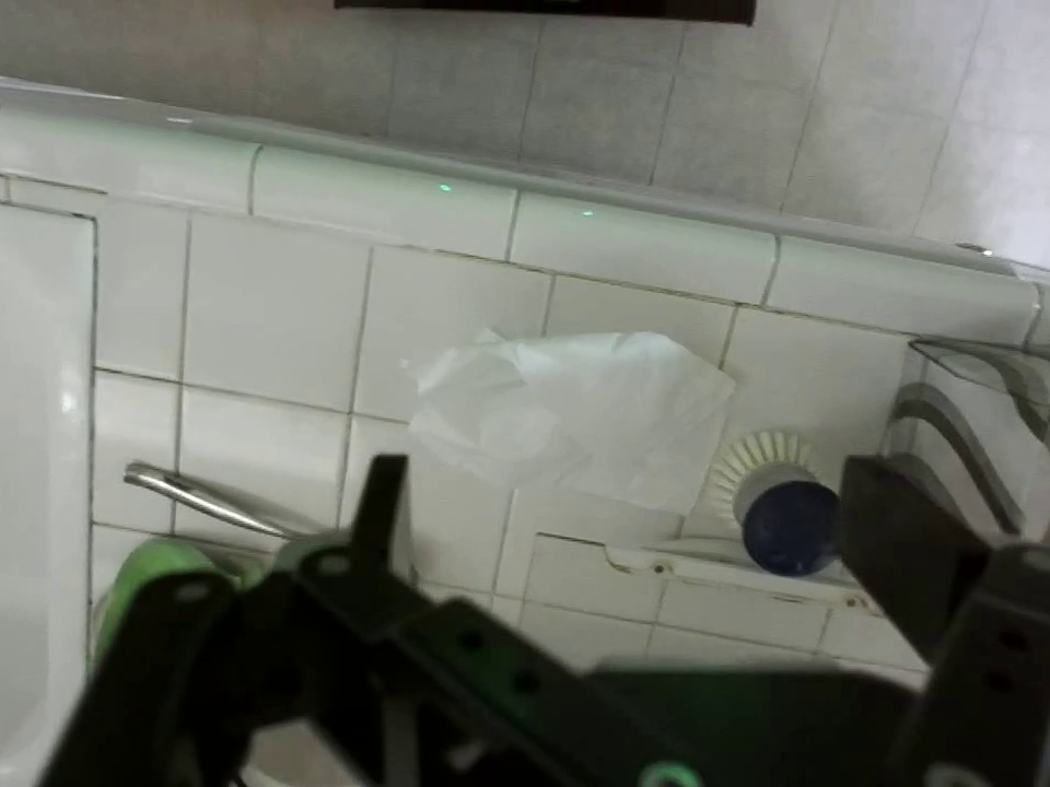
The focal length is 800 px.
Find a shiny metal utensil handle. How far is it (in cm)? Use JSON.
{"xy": [164, 482], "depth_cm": 53.6}
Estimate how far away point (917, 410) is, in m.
0.47
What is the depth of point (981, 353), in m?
0.46
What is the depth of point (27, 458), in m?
0.76
